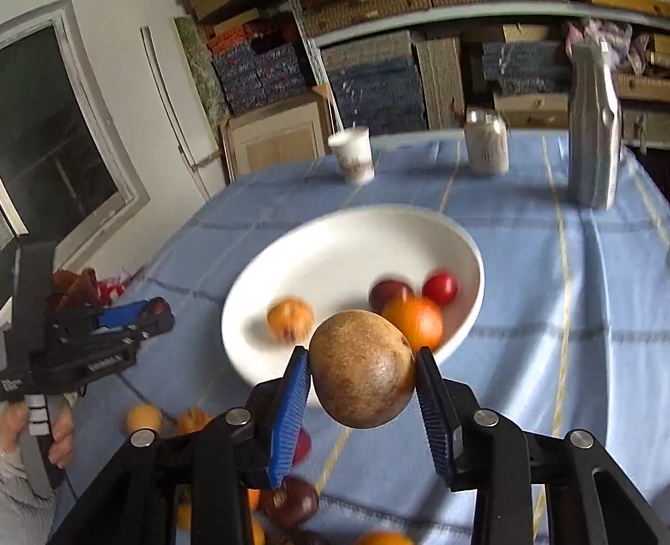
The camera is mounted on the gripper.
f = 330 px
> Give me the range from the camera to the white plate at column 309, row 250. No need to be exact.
~0.40 m
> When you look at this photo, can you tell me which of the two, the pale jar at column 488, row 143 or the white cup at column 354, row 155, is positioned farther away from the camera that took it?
The white cup
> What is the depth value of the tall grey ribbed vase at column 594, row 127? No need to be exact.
~0.26 m
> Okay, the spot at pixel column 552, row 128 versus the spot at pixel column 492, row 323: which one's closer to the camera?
The spot at pixel column 492, row 323
